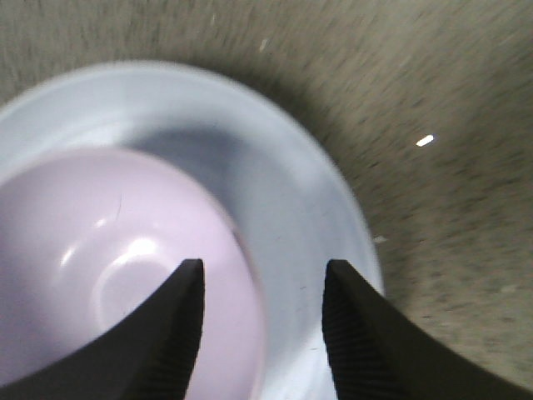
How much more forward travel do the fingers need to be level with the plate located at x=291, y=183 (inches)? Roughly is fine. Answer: Around 3 in to go.
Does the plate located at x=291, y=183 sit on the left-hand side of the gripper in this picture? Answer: no
